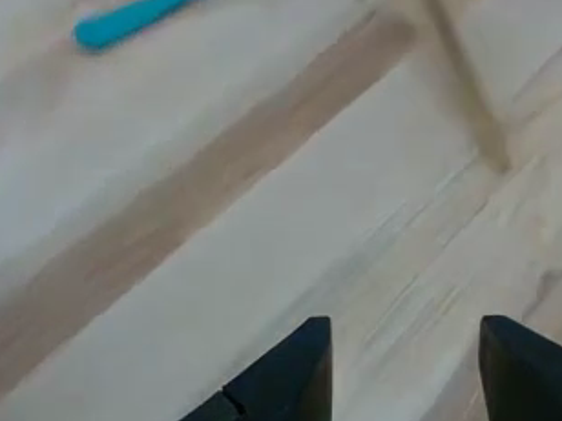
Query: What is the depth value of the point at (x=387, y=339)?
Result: 16.8 centimeters.
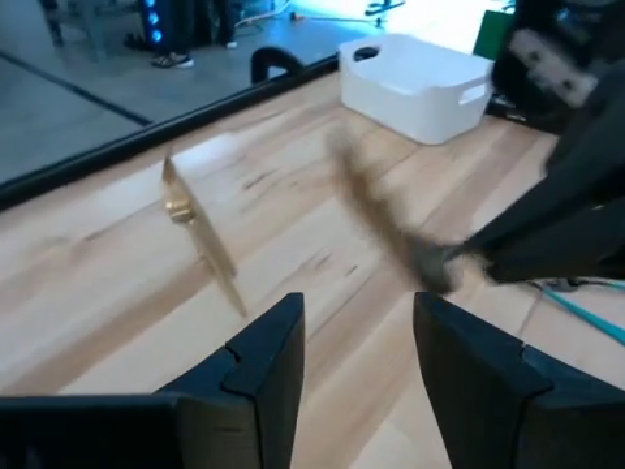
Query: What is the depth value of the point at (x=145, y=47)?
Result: 339.6 centimeters.
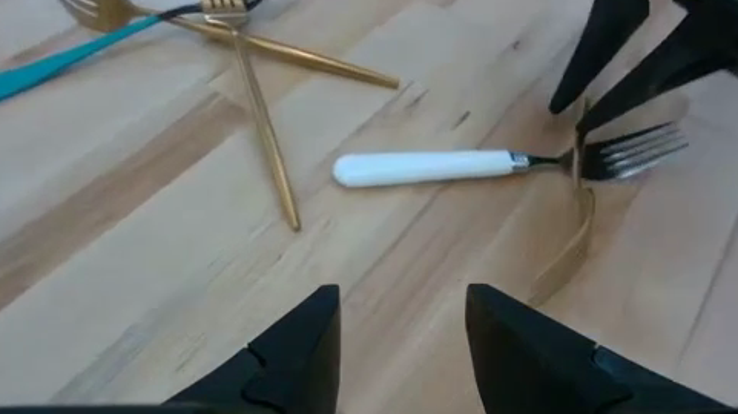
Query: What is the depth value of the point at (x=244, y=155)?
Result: 24.3 centimeters.
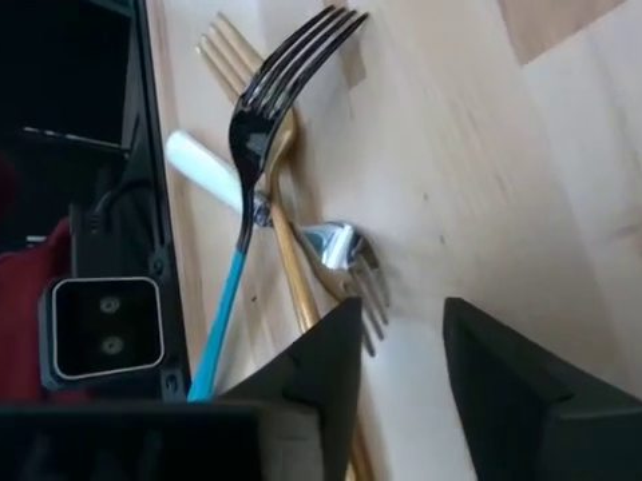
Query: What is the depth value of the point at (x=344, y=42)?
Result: 14.2 centimeters.
